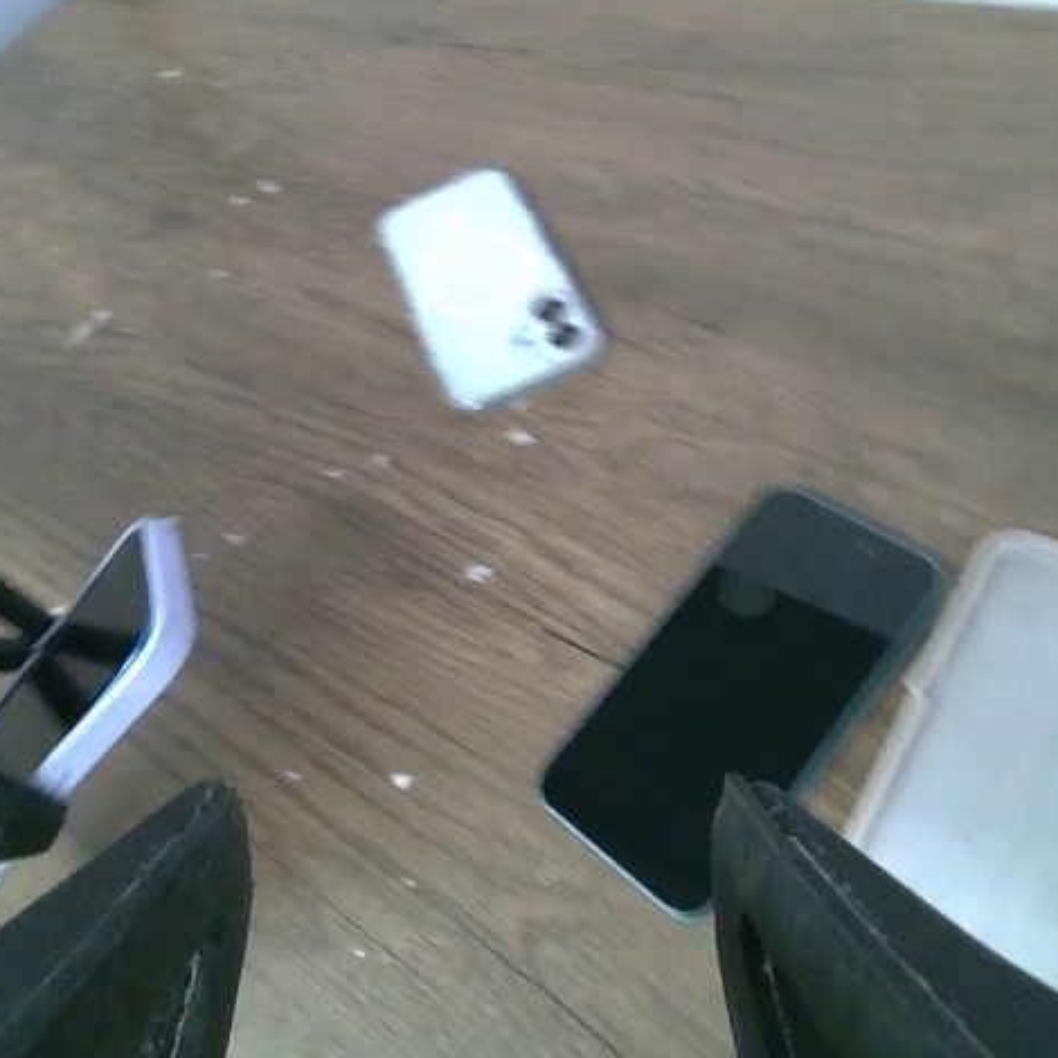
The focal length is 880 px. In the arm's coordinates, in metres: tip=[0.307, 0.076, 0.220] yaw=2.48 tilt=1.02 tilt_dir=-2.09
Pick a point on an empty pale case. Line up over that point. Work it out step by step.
Empty pale case: pixel (1036, 743)
Going straight down, the gripper lands at: (637, 989)
Offset right in the image ≈ 0.128 m
Offset up in the image ≈ 0.064 m
Image right, in the arm's axes = (cos(yaw), sin(yaw)) = (cos(2.48), sin(2.48)) = (-0.789, 0.614)
Image up, in the arm's axes = (-sin(yaw), cos(yaw)) = (-0.614, -0.789)
Move = offset right · image right + offset up · image up = 0.128 · (-0.789, 0.614) + 0.064 · (-0.614, -0.789) = (-0.140, 0.028) m
Goal = tip + move = (0.307, 0.076) + (-0.140, 0.028) = (0.167, 0.104) m
Length of the move = √((-0.140)² + 0.028²) = 0.143 m
Already lined up (within 0.02 m)? 0.143 ≥ 0.02, so no
